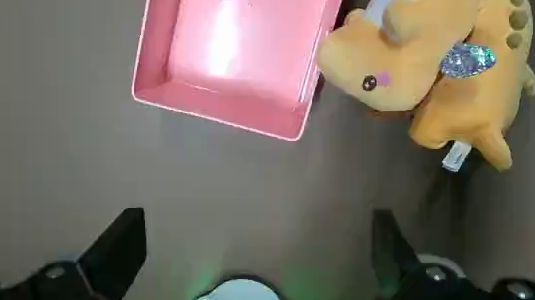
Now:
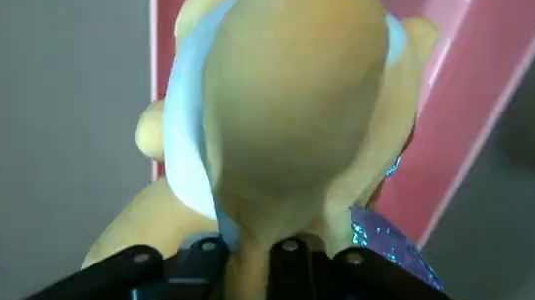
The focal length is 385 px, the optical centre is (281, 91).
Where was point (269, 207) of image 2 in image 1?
moved
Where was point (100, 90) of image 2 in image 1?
[96, 44]
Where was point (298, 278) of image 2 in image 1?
on the gripper
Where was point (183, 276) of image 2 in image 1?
on the gripper
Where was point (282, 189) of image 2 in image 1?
moved
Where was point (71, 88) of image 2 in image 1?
[75, 42]
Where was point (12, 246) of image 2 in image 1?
out of view
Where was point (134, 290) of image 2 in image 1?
on the gripper
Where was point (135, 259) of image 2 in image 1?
on the gripper
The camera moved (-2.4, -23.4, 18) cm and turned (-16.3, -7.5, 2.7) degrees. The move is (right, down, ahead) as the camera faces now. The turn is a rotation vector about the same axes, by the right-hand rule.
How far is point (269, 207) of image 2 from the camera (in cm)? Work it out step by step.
Match in image 1: it moved, so can't triangulate
Depth by eye: about 11.5 cm
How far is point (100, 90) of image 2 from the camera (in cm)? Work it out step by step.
Match in image 1: (96, 44)
Lens distortion: small
Without the rotation = (96, 44) rotated by (16.3, 7.5, -2.7) degrees = (139, -60)
Parallax in y = -60 - 90 = -150 px
Pixels from centre = -60 - 91 = -151 px
Depth = (focal length * move down - pixels from centre * move ahead) / parallax = (385 * (-23.4) - (-151) * 18) / (-150) = (-9009 - (-2718)) / (-150) = -6291 / (-150) = 41.9 cm
